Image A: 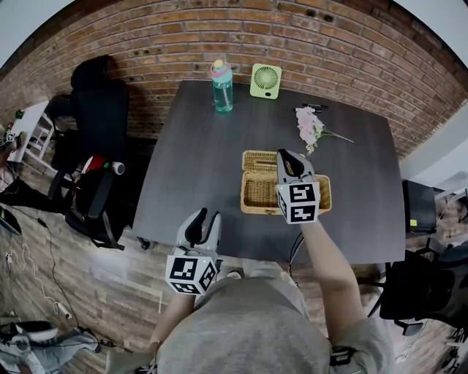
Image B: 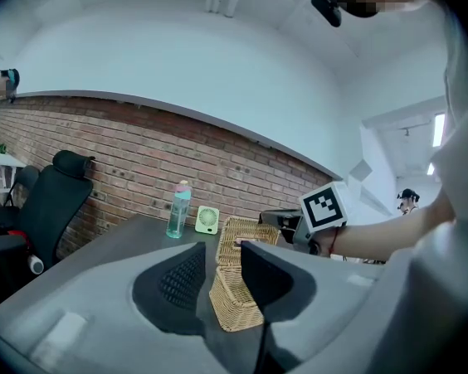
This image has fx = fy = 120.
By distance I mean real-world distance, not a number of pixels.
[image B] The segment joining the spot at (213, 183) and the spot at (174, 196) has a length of 31.6 centimetres.
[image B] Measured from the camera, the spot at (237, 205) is 87.3 centimetres away.
